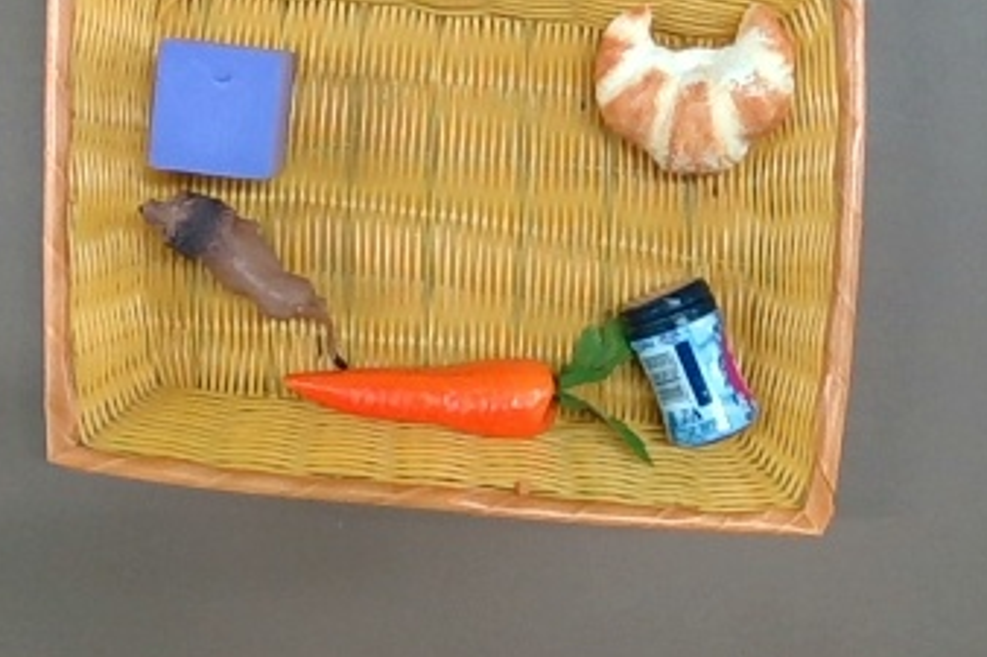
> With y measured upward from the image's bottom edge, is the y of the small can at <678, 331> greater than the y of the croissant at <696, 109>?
no
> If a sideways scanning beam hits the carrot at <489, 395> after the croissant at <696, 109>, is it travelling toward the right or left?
left
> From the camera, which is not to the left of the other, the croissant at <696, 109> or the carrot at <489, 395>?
the croissant
